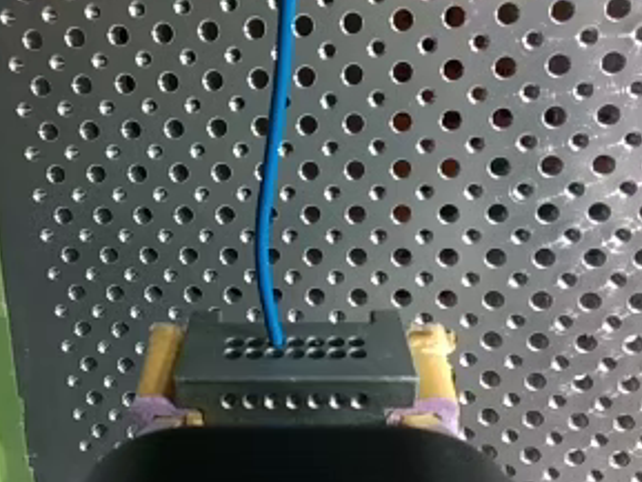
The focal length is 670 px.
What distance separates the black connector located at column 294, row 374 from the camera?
I'd estimate 4.8 in.
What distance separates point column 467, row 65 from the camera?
I'd estimate 10.8 in.
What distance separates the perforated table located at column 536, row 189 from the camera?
I'd estimate 11.3 in.
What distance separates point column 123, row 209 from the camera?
I'd estimate 12.3 in.
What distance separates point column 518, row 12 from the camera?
I'd estimate 10.5 in.
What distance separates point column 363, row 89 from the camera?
I'd estimate 11.1 in.
